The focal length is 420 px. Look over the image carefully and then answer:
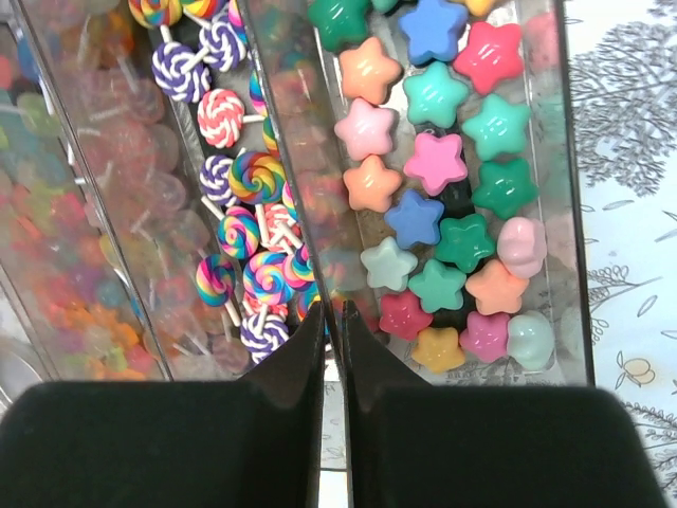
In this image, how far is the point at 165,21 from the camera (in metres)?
0.18

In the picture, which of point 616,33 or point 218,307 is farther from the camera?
point 218,307

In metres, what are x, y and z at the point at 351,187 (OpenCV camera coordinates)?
(0.006, -0.031, 0.182)

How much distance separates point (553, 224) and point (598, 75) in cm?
5.7

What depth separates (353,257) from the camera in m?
0.19

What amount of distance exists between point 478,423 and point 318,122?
0.15 meters

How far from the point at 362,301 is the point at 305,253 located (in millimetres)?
35

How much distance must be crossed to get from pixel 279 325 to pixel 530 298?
120 millimetres

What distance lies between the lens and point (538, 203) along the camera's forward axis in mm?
168

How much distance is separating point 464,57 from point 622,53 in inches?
2.12

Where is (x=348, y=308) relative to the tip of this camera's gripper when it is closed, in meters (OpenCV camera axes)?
(0.005, -0.003, -0.012)

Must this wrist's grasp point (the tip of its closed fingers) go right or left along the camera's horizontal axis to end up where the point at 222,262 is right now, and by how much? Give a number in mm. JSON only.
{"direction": "left", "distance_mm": 58}

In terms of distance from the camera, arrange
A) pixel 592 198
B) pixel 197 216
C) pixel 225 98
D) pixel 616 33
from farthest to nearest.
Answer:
1. pixel 197 216
2. pixel 225 98
3. pixel 592 198
4. pixel 616 33

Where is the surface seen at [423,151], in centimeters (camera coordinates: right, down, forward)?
(3.4, -4.3, 16.7)

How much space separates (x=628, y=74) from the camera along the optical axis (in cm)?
14.4

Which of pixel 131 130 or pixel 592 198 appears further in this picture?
pixel 131 130

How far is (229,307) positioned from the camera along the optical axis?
0.711 ft

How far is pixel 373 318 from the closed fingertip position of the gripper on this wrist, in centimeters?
5.4

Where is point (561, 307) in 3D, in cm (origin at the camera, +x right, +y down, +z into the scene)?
(10.0, 2.2, 18.6)

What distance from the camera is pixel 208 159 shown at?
7.69 inches

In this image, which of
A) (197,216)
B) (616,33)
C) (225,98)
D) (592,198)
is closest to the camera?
(616,33)

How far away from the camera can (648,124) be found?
0.15 meters

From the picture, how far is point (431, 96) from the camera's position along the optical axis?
0.508 ft

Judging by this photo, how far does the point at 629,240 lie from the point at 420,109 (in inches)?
3.85

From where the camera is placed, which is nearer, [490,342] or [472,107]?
[472,107]

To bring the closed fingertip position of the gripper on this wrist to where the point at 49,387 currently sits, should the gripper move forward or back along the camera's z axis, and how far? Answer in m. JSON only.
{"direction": "back", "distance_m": 0.114}

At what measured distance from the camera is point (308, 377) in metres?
0.08
